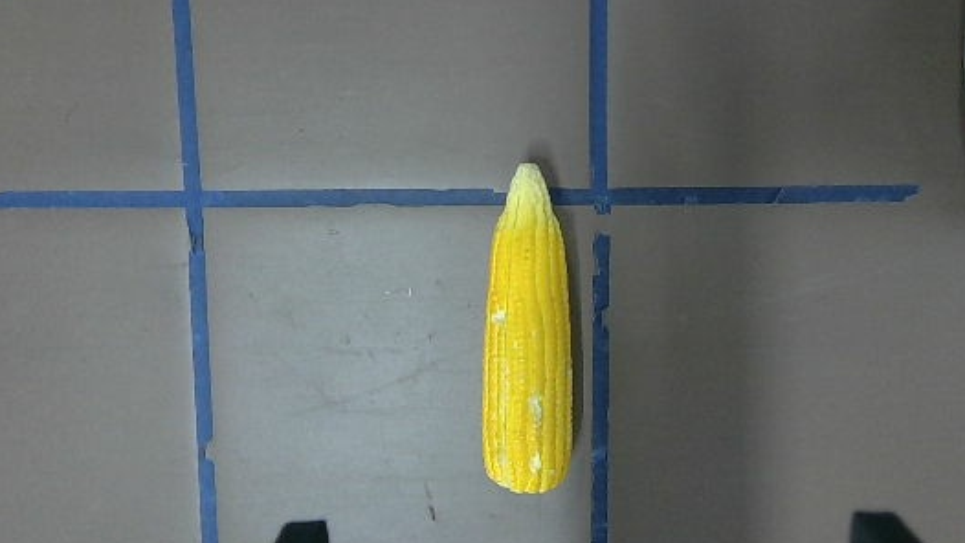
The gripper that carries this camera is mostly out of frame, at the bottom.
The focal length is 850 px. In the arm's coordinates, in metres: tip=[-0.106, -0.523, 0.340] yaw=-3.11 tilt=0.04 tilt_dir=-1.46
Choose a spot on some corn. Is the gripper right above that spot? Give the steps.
Corn: pixel (525, 338)
Spot straight below the gripper: (546, 297)
Gap right in the picture ≈ -0.012 m
Gap up in the picture ≈ -0.022 m
Picture right, in the arm's axes = (cos(yaw), sin(yaw)) = (cos(-3.11), sin(-3.11)) = (-1.000, -0.032)
Picture up, in the arm's axes = (-sin(yaw), cos(yaw)) = (0.032, -1.000)
Move = gap right × picture right + gap up × picture up = -0.012 × (-1.000, -0.032) + (-0.022) × (0.032, -1.000) = (0.011, 0.022) m
Target = tip + move = (-0.106, -0.523) + (0.011, 0.022) = (-0.095, -0.501) m
Distance to move = √(0.011² + 0.022²) = 0.025 m
Lined up (within 0.02 m)? 0.025 ≥ 0.02, so no
